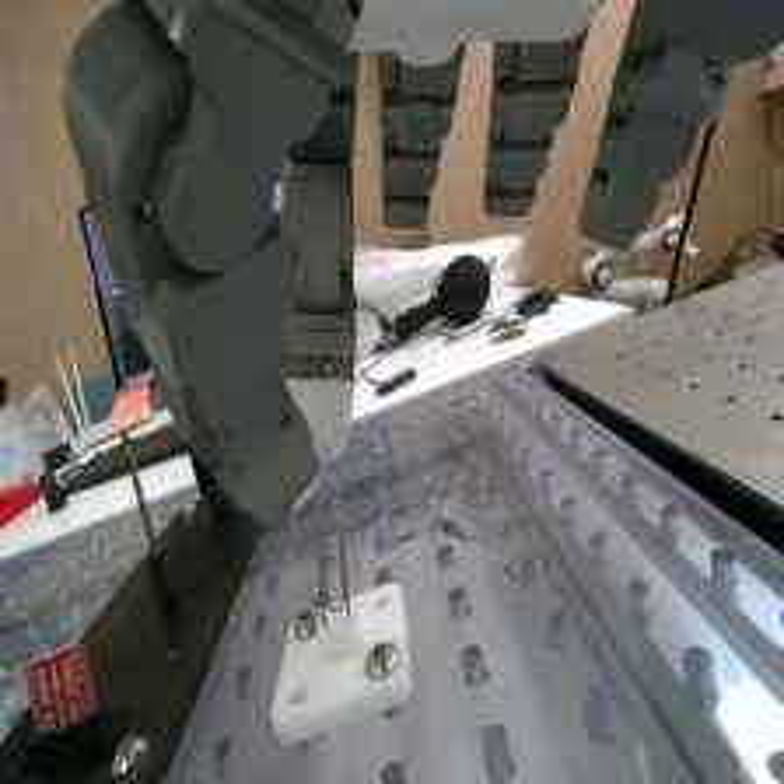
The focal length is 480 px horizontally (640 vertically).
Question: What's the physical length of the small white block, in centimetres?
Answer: 4.0

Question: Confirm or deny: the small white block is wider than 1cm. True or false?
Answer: true

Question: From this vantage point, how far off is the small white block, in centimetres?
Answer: 13.5

